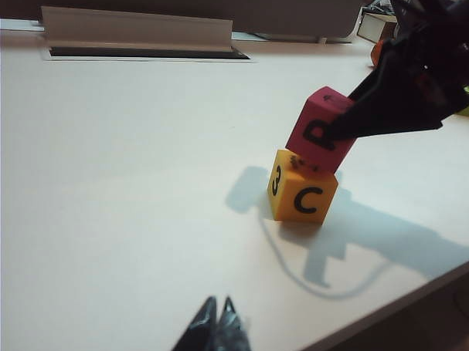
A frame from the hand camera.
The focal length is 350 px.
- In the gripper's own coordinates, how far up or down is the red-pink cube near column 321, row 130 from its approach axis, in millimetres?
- down: 36 mm
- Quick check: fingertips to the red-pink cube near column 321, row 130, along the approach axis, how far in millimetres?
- 214 mm
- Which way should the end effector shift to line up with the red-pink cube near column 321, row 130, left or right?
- right
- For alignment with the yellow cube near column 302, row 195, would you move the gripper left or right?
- right
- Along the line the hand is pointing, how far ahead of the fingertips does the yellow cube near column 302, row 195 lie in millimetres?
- 208 mm
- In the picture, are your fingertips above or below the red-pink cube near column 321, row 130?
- below
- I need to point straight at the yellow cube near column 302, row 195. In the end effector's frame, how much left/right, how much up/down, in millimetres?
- right: 52 mm; down: 98 mm
